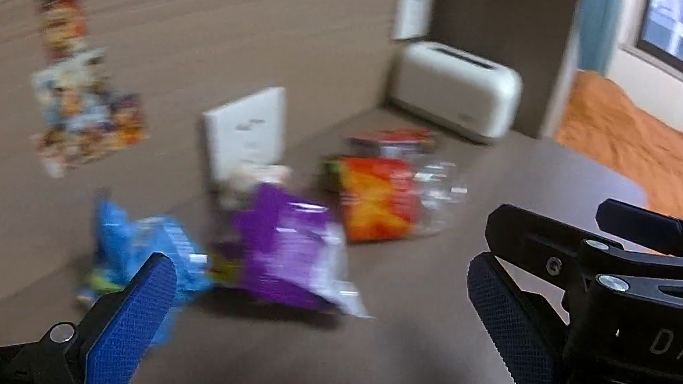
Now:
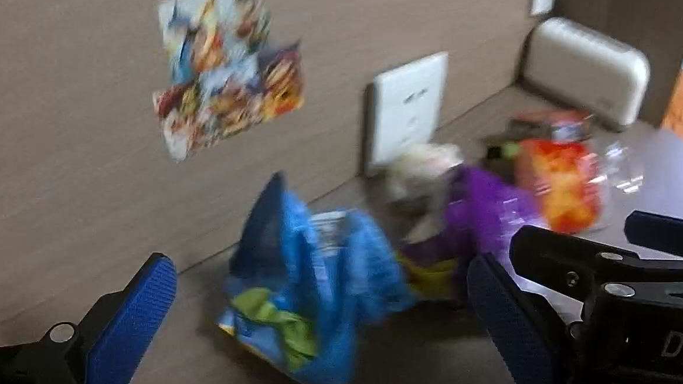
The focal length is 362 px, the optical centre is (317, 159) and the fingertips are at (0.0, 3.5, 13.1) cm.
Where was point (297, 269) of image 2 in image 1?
[115, 257]
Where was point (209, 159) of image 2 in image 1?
[77, 178]
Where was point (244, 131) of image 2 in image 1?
[103, 158]
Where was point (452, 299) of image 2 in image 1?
[245, 287]
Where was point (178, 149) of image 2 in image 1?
[54, 172]
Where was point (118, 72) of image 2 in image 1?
[6, 123]
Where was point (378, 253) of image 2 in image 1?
[175, 247]
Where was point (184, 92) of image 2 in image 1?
[55, 133]
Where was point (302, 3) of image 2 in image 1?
[139, 62]
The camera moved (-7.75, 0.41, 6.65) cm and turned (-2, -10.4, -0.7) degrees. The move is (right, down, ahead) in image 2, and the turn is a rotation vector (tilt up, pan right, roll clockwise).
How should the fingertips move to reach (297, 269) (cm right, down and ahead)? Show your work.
In image 1: (115, 257)
Lens distortion: too large to triangulate
Estimated depth ≈ 15.0 cm
Right of the camera ≈ -0.9 cm
Down from the camera ≈ 4.7 cm
From the fingertips = (right, down, depth) - fingertips = (-0.9, 4.7, 15.0) - (0.0, 3.5, 13.1) = (-0.9, 1.2, 1.9) cm
Between the fingers? no
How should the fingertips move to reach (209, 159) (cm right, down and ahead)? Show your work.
In image 1: (77, 178)
Lens distortion: too large to triangulate
Estimated depth ≈ 19.3 cm
Right of the camera ≈ -6.0 cm
Down from the camera ≈ 0.0 cm
From the fingertips = (right, down, depth) - fingertips = (-6.0, 0.0, 19.3) - (0.0, 3.5, 13.1) = (-6.0, -3.5, 6.2) cm
Between the fingers? no
